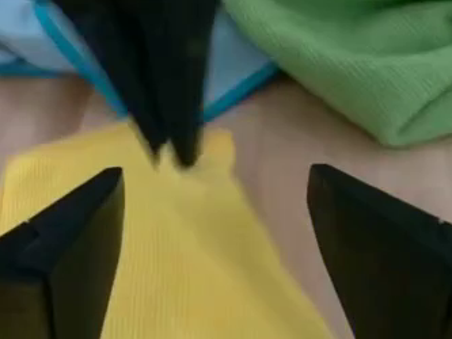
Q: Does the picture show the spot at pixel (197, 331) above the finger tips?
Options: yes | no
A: no
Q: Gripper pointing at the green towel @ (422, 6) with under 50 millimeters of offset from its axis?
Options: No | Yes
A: No
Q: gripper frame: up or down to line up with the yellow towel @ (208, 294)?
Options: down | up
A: down
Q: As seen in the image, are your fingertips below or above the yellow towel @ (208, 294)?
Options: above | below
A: above
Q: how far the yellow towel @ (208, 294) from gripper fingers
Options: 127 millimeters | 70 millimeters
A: 70 millimeters
